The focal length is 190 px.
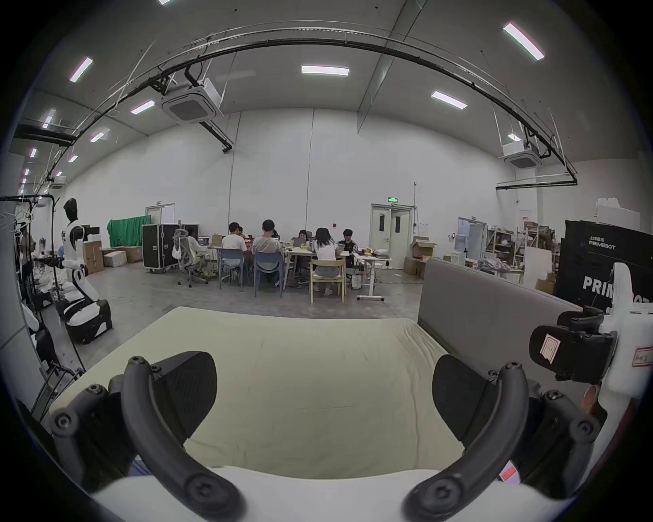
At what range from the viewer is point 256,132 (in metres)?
5.227

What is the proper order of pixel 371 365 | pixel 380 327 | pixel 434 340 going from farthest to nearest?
pixel 380 327 > pixel 434 340 > pixel 371 365

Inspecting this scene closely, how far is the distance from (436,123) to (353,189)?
168.29 inches

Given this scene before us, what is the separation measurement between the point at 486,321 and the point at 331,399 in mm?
785

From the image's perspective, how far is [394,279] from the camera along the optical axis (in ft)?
16.299

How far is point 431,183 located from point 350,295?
5.431 metres

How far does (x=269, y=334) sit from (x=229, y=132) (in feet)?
22.943

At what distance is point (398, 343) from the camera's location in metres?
1.089

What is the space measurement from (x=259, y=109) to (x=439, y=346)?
7692mm

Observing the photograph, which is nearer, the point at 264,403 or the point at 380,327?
the point at 264,403

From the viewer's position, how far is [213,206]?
551.4 cm

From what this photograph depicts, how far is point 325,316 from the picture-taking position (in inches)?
102.48

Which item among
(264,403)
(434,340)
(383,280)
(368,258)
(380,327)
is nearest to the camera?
(264,403)

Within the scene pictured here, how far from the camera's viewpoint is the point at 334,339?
113.9cm

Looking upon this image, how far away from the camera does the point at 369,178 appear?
19.014 ft

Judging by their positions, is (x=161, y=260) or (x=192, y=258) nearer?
(x=192, y=258)

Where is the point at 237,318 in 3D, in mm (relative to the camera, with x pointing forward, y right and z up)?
(1310, -663, -422)

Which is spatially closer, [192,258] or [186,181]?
[192,258]

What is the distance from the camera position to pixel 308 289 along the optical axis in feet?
12.277

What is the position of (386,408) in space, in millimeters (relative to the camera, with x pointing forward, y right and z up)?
(597, 237, -579)

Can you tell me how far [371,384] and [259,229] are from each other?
575.3 centimetres

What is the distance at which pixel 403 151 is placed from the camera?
5.709 meters

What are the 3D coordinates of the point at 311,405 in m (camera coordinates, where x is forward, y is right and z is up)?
(0.619, -0.058, -0.563)
